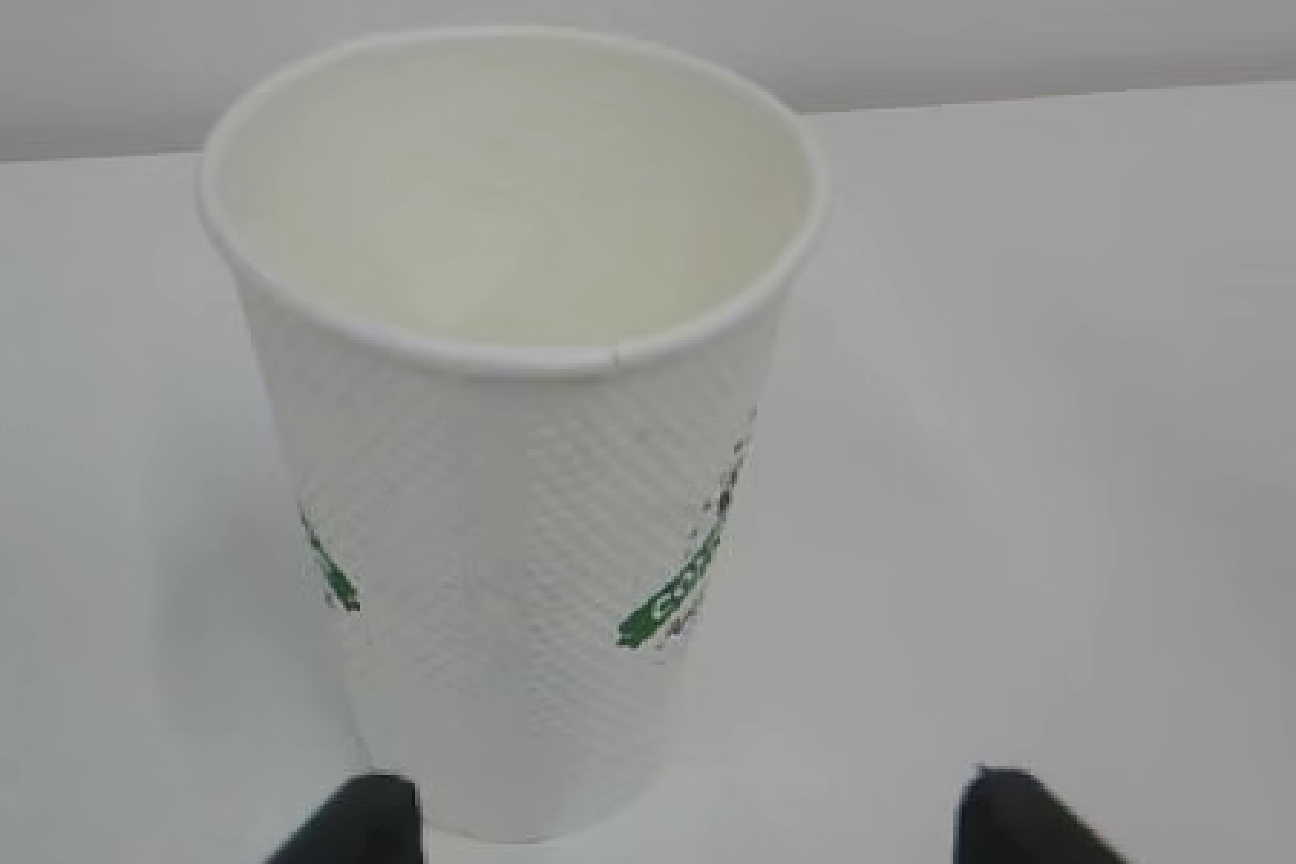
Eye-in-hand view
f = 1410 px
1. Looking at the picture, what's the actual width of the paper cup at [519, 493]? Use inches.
2.8
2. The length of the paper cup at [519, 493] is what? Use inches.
4.6
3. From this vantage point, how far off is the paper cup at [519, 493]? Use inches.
7.0
